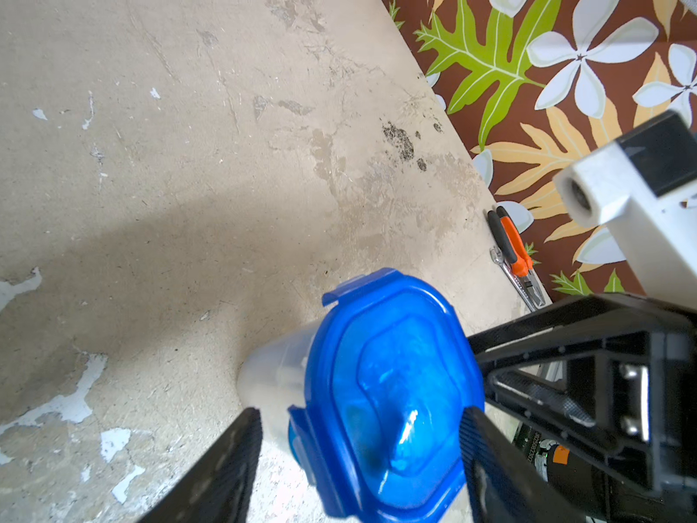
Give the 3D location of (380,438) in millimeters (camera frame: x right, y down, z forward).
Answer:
(11, 56, 100)

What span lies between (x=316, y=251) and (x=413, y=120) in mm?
275

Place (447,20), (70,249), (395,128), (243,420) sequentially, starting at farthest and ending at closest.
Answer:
(447,20) > (395,128) > (70,249) > (243,420)

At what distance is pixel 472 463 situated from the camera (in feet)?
0.280

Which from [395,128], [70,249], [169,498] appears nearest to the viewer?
[169,498]

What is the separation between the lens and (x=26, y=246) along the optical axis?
0.594ft

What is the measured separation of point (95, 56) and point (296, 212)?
0.180 meters

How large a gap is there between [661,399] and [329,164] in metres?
0.295

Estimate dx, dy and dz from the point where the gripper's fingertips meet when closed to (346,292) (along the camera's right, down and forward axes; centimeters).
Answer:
(-0.6, -3.9, 1.6)

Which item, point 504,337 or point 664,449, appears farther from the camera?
point 504,337

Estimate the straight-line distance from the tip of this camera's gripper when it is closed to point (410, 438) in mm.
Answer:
22

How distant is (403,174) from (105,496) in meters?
0.374

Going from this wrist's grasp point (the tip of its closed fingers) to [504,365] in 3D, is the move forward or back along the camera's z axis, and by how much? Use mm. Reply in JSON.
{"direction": "forward", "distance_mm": 43}

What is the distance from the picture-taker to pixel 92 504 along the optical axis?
0.165m

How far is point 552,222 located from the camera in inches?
20.11

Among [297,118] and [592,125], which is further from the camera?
[592,125]

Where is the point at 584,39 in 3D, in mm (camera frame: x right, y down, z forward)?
(330, -290, 386)

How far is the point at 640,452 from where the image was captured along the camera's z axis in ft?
0.363

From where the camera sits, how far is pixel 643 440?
0.108 metres

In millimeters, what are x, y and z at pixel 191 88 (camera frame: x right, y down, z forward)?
(-136, -141, 262)

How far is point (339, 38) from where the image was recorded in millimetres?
393

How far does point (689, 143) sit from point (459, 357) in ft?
0.420

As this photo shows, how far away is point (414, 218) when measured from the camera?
0.370 meters

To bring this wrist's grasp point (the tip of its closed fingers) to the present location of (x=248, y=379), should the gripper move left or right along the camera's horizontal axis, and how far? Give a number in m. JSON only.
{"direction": "left", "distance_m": 0.071}

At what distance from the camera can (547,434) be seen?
12.9cm

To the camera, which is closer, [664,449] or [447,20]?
[664,449]

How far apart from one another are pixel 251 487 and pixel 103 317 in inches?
6.26
